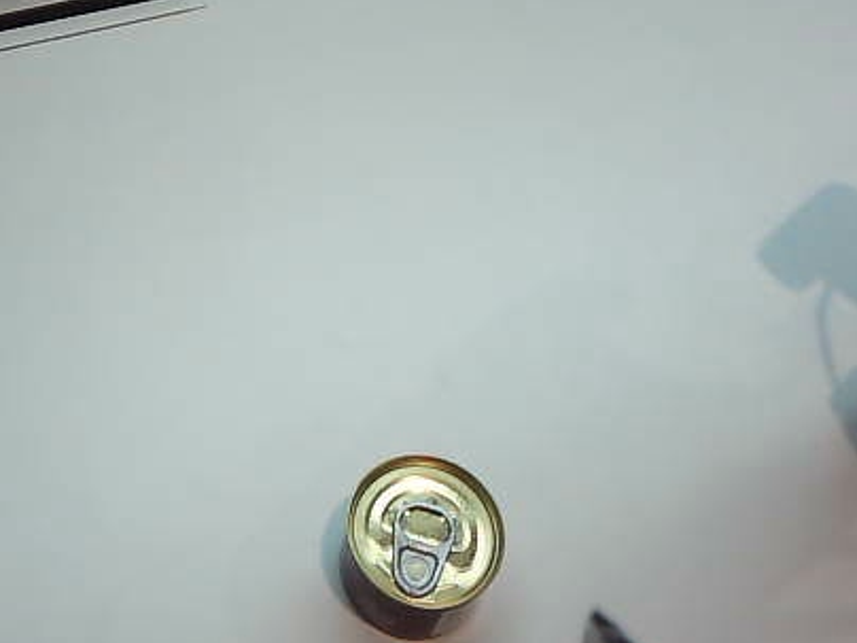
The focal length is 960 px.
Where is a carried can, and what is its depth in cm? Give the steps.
Location: (423, 550)
Edges: (378, 627), (457, 468)
Size in the image = √((457 − 378)² + (627 − 468)²) = 178 px
Real size ≈ 6.2 cm
Distance = focal length × real size / size in the image = 960 × 6.2 / 178 = 33.4 cm
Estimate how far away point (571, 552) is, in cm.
36.7
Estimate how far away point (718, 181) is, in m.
0.491
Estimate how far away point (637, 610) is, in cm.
35.5
